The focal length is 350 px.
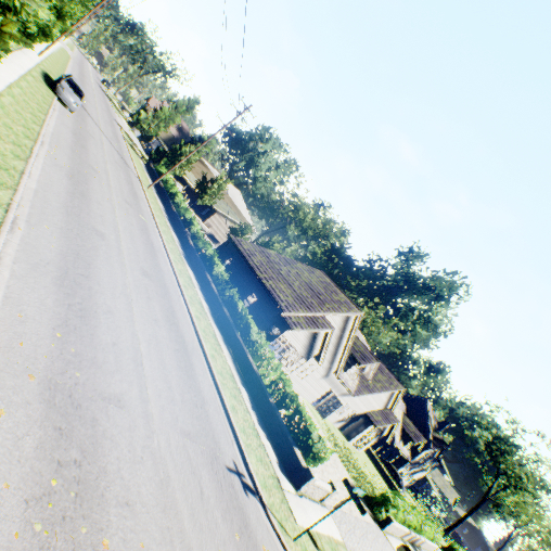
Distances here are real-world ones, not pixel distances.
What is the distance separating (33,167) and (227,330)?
1217 centimetres

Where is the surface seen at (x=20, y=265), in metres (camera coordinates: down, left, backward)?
(-0.24, 5.78, -7.36)

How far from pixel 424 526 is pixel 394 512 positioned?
865 centimetres

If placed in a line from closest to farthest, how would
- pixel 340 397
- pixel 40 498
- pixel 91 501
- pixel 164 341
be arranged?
pixel 40 498, pixel 91 501, pixel 164 341, pixel 340 397

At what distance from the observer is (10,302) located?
6375 mm

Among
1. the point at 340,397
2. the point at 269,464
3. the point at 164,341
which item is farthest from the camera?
the point at 340,397

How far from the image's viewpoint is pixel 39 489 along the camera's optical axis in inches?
182

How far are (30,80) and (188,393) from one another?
20574mm

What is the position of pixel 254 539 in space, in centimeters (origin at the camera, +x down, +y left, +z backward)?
(645, 57, -875)

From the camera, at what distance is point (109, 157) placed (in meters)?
24.7

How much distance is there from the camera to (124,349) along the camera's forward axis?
9.01 meters

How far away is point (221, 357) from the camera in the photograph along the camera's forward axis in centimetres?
1620

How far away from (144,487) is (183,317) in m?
9.40

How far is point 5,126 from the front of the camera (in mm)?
11316

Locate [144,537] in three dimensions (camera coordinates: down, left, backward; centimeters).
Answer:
(433, 219, -576)

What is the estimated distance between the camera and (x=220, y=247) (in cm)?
2984

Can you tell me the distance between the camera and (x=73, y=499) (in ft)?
16.4

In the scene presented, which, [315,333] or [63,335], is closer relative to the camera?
[63,335]

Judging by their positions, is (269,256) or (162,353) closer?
(162,353)

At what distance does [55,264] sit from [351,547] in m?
15.8

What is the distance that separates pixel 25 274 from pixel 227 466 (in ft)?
24.1

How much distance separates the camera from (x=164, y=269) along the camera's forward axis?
58.6 feet

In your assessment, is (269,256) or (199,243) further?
(269,256)
